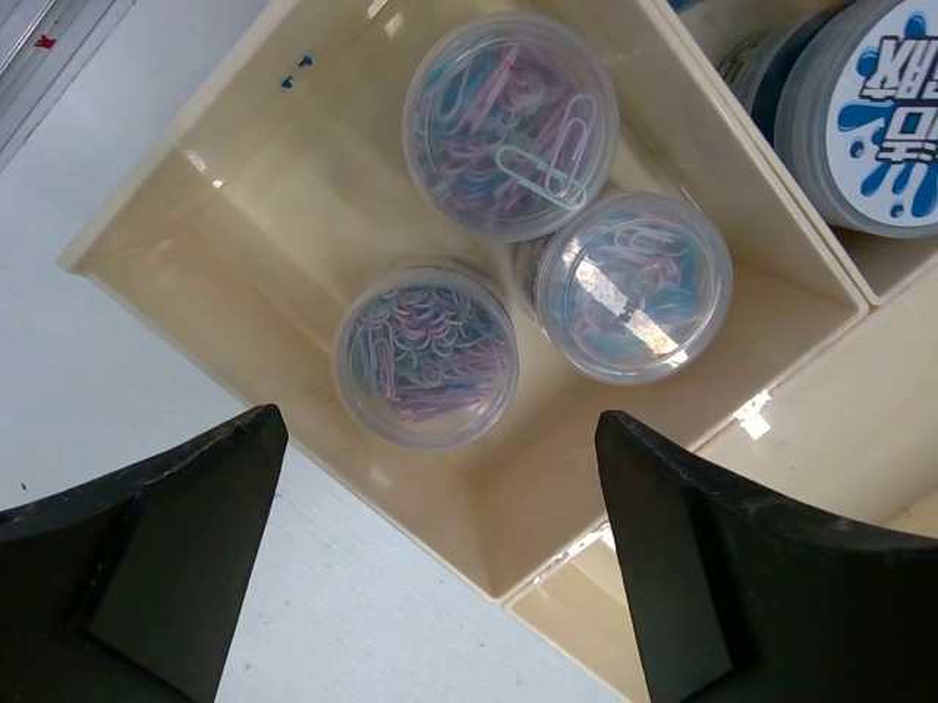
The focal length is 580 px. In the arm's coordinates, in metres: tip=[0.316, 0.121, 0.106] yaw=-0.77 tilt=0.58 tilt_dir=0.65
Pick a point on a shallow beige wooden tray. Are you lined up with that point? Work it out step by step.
Shallow beige wooden tray: at (274, 198)
Going straight down, the gripper lands at: (430, 375)
Offset right in the picture ≈ -0.054 m
Offset up in the picture ≈ 0.053 m
Picture right, in the arm's axes = (cos(yaw), sin(yaw)) = (cos(-0.77), sin(-0.77)) = (0.718, -0.696)
Picture up, in the arm's axes = (-sin(yaw), cos(yaw)) = (0.696, 0.718)
Move = offset right × picture right + offset up × picture up = -0.054 × (0.718, -0.696) + 0.053 × (0.696, 0.718) = (-0.002, 0.076) m
Goal = tip + move = (0.316, 0.121) + (-0.002, 0.076) = (0.314, 0.197) m
Distance to move = √((-0.002)² + 0.076²) = 0.076 m
Lined up (within 0.02 m)? 0.076 ≥ 0.02, so no
